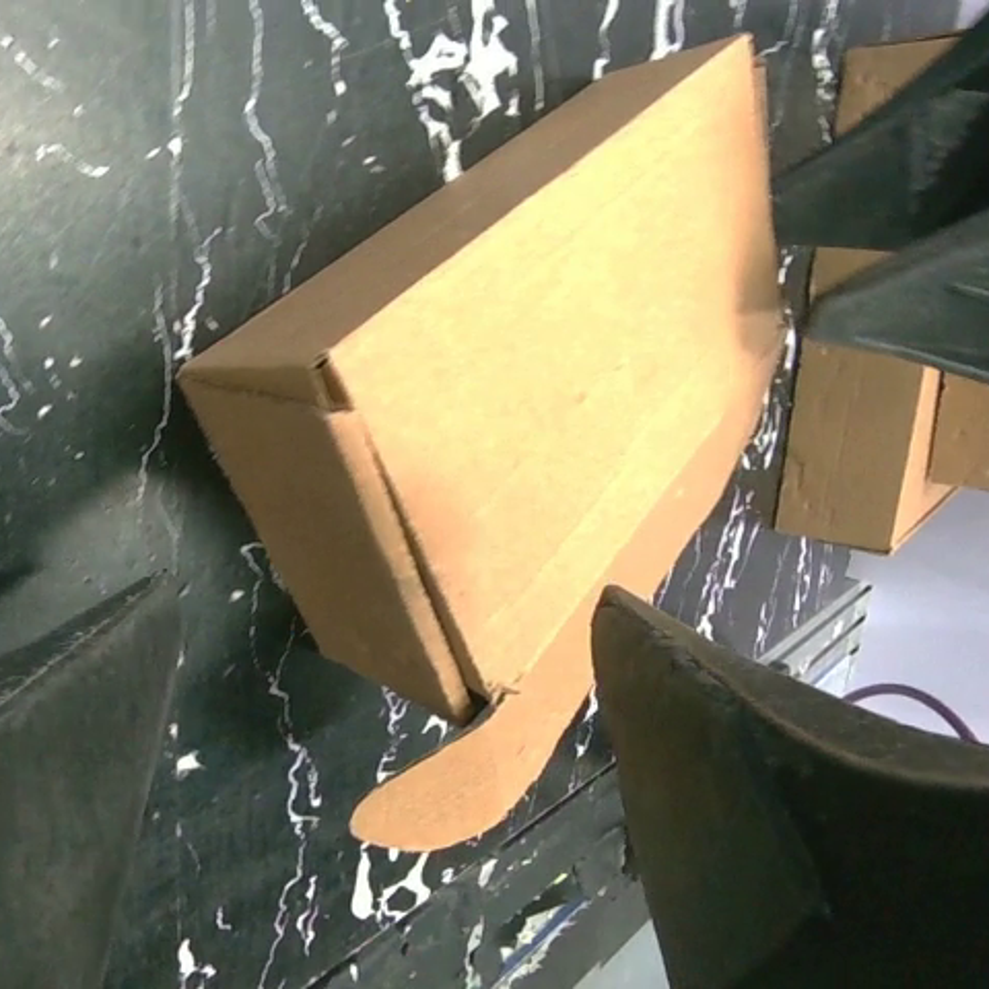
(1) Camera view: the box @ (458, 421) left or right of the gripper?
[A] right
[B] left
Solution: [A]
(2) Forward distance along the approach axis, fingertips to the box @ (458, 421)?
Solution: 0.033 m
